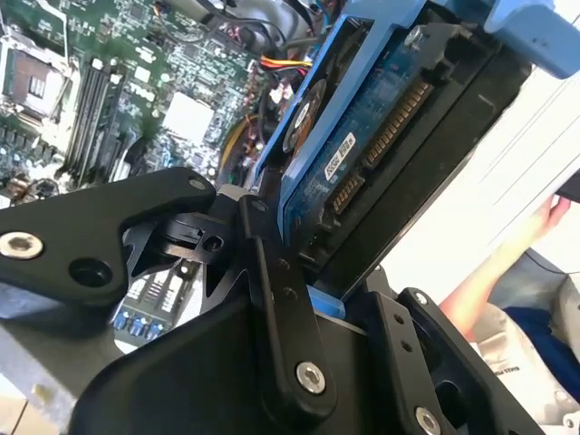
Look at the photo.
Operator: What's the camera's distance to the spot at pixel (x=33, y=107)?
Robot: approximately 414mm
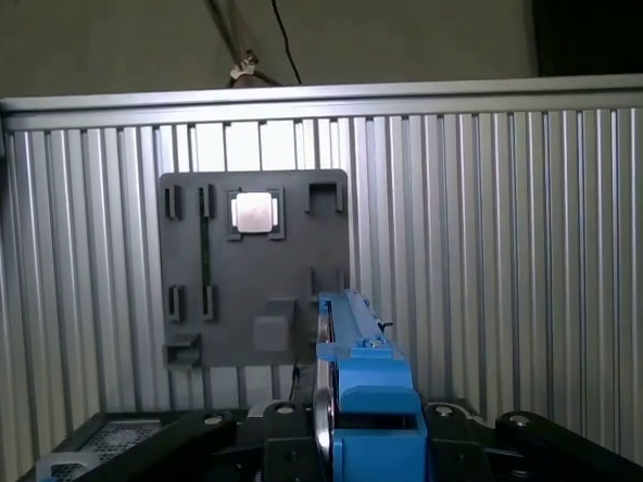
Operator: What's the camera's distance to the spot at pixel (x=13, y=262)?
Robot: approximately 470mm
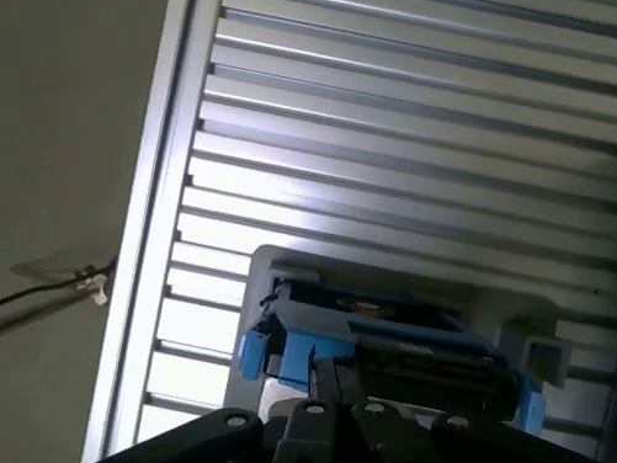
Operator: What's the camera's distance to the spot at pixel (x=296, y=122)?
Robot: approximately 352mm
